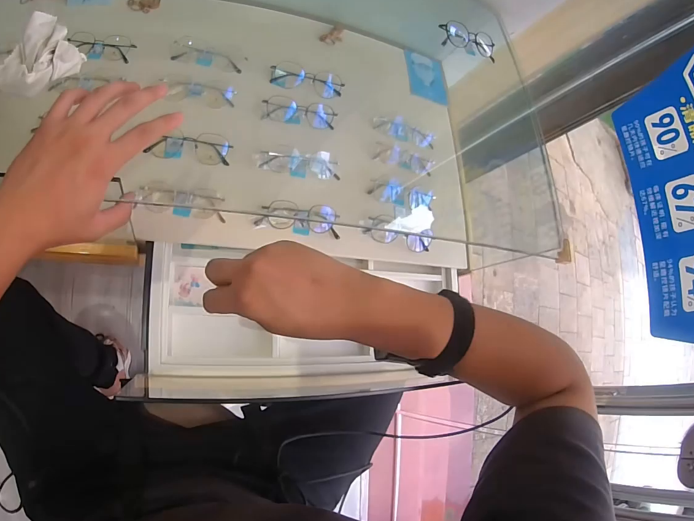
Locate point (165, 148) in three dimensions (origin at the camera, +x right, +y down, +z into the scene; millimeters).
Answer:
(-263, -166, 489)

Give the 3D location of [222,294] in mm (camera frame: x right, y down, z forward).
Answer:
(-103, 28, 300)

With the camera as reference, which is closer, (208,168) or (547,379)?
(547,379)

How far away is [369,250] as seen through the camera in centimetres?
62.8

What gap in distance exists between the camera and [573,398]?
0.307m

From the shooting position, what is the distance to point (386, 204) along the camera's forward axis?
2.115 ft

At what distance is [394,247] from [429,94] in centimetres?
37.6

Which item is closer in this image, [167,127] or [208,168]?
[167,127]

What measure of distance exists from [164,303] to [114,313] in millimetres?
666

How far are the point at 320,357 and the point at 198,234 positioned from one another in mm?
256

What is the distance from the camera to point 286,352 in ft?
1.813

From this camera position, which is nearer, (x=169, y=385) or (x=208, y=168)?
(x=169, y=385)

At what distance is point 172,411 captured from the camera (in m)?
0.505

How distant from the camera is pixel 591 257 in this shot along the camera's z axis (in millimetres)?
2828

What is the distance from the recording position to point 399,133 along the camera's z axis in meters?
0.695

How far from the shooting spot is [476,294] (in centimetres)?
208.9

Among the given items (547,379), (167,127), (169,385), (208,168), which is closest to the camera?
(167,127)

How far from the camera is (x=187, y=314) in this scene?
1.635 feet

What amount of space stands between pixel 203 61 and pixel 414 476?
1.494 m

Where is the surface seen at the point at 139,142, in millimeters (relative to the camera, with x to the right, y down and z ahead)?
(-163, -96, 257)

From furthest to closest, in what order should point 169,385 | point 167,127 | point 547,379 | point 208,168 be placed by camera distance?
point 208,168 → point 169,385 → point 547,379 → point 167,127

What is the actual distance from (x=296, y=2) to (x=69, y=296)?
39.60 inches

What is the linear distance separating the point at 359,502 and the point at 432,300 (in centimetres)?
121.0
